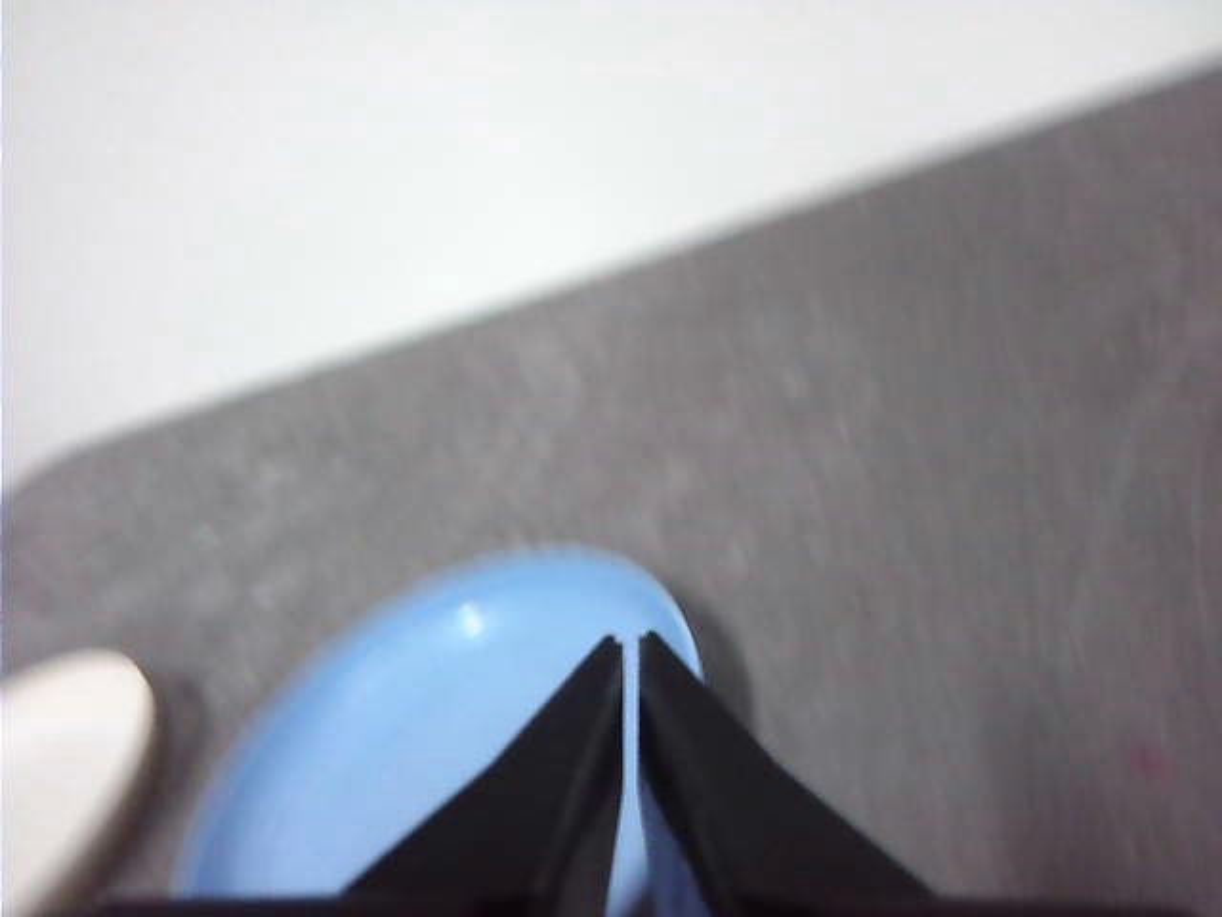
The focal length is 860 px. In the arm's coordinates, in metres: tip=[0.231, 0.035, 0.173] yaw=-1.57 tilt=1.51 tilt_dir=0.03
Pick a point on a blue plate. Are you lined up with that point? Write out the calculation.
Blue plate: at (422, 746)
Going straight down, the gripper lands: below the picture
Error right in the picture ≈ -0.142 m
Error up in the picture ≈ 0.161 m
Picture right, in the arm's axes = (cos(yaw), sin(yaw)) = (cos(-1.57), sin(-1.57)) = (0.001, -1.000)
Picture up, in the arm's axes = (-sin(yaw), cos(yaw)) = (1.000, 0.001)
Move = error right · picture right + error up · picture up = -0.142 · (0.001, -1.000) + 0.161 · (1.000, 0.001) = (0.161, 0.142) m
Goal = tip + move = (0.231, 0.035) + (0.161, 0.142) = (0.392, 0.177) m
Length of the move = √(0.161² + 0.142²) = 0.215 m
Lined up (within 0.02 m)? 0.215 ≥ 0.02, so no
